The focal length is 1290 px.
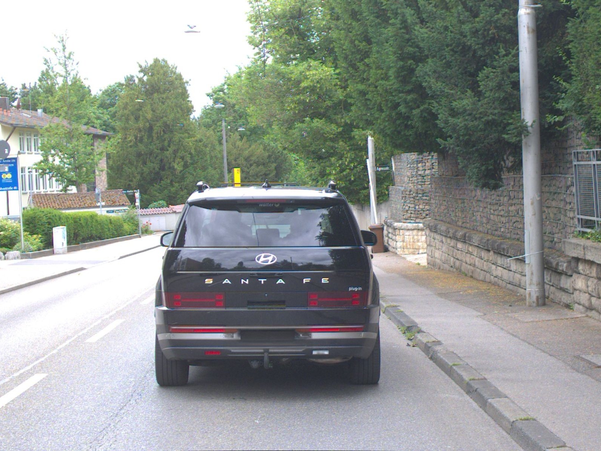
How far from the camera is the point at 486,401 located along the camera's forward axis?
10.0 metres

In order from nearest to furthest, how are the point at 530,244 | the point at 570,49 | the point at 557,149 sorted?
1. the point at 570,49
2. the point at 557,149
3. the point at 530,244

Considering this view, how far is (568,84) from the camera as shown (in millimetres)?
17792

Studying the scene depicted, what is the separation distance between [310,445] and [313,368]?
55.8 inches

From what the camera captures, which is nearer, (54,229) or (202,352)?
(202,352)

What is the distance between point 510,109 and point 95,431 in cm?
912

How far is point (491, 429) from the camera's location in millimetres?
9138

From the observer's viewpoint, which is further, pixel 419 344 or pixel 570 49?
pixel 570 49

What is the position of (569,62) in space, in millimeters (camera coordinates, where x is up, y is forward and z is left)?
(2148, 17114, -3570)

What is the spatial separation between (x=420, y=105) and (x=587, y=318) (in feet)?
24.0

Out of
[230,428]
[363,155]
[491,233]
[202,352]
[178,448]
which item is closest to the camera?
[178,448]

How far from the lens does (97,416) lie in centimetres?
973

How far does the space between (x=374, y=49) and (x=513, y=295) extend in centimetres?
650

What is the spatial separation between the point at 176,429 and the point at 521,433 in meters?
2.44

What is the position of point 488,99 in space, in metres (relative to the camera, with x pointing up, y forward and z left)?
(1.85, 19.03, -2.77)

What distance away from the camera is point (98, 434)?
29.5 feet

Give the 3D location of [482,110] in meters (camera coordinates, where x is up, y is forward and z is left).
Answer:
(1.49, 16.79, -2.38)

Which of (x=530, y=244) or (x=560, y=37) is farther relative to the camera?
(x=530, y=244)

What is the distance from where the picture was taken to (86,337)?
629 inches

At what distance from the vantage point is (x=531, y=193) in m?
19.8

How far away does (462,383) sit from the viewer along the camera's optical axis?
11.4 metres

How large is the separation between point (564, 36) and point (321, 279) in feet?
29.5

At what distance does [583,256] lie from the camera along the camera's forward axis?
1528cm
